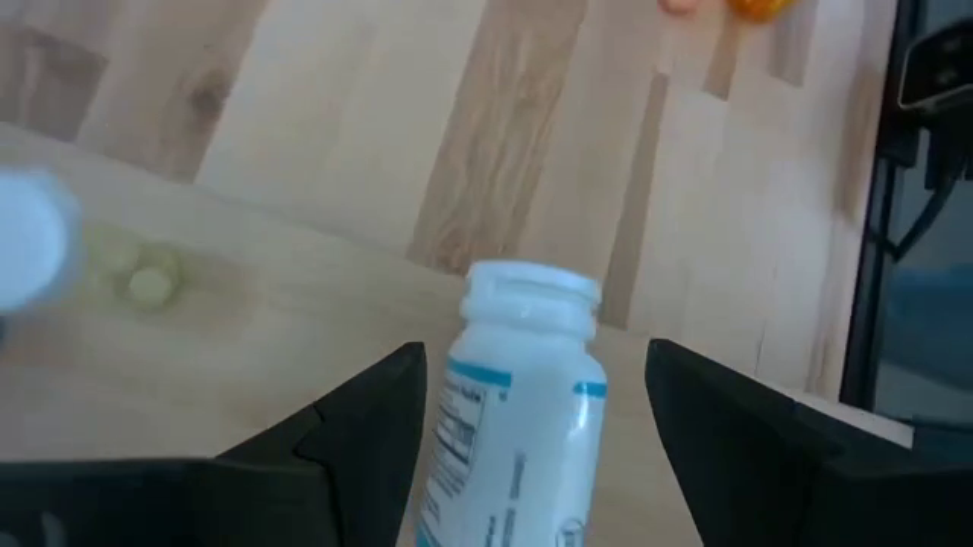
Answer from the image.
**Question:** The white cap at 38,204 is the target. How far do I shift sideways and vertically to align? Reply in plain English.
**Answer:** To face the white cap at 38,204 head-on, the hand should translate 93 mm to the left and 38 mm up.

**Question:** How far the fingers are from the white bottle at 522,400? Reply in plain English.
**Answer:** The distance separating the white bottle at 522,400 from the fingertips is 13 mm.

